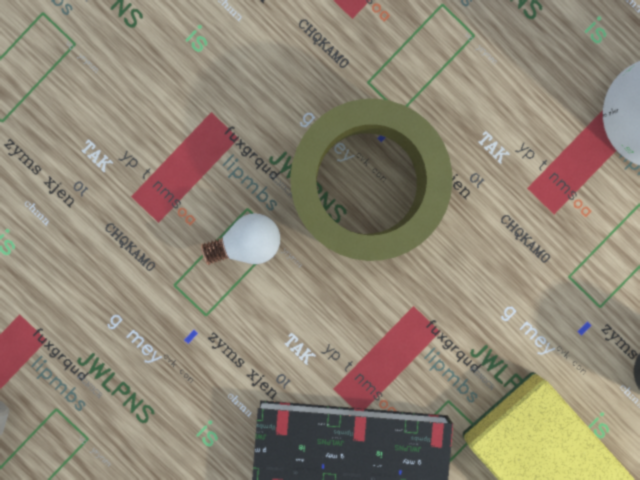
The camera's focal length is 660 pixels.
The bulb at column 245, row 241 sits 18in from the camera.
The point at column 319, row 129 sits 18in from the camera.
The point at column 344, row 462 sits 19in from the camera.
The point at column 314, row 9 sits 20in from the camera.
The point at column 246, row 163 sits 20in from the camera.
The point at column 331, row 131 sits 18in from the camera.
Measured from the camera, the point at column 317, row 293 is 20in away.
